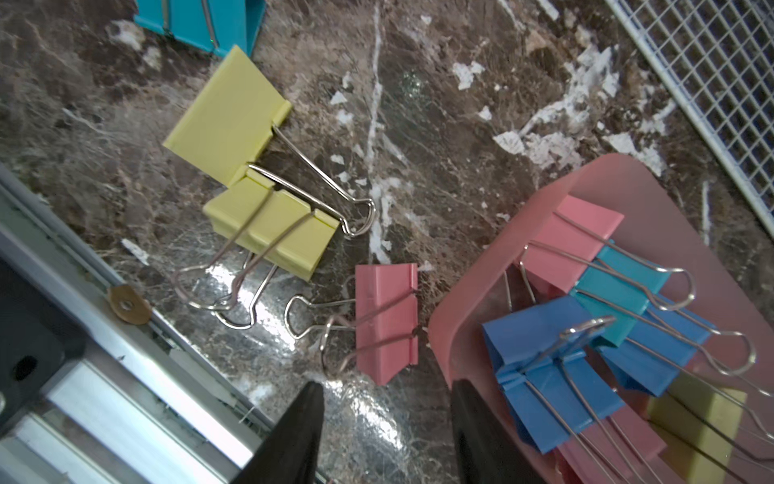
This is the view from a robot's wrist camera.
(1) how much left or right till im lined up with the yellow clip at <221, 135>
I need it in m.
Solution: left by 0.074 metres
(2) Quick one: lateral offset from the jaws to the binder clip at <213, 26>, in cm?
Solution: left by 8.0 centimetres
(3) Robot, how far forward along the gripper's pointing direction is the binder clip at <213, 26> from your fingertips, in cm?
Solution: 9.1 centimetres
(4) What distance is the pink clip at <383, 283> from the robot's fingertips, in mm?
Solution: 45 millimetres
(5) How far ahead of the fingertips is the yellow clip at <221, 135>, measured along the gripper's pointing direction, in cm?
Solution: 6.5 centimetres
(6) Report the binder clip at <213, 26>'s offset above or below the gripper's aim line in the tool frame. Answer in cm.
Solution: up by 11.6 centimetres
